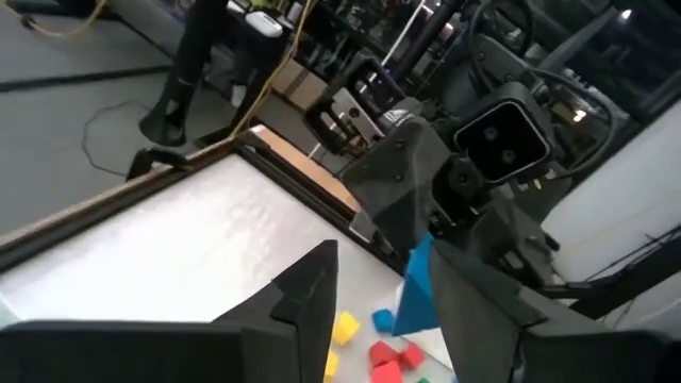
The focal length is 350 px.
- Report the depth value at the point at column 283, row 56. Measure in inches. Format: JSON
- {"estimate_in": 77.3}
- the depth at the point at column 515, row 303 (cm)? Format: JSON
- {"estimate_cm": 6.4}
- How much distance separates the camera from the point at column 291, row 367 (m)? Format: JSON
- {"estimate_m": 0.056}
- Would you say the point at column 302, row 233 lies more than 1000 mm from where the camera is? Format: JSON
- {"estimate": false}
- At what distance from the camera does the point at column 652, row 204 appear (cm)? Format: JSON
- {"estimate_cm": 249.6}
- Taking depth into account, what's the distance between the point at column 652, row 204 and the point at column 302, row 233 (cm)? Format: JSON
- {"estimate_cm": 299.5}
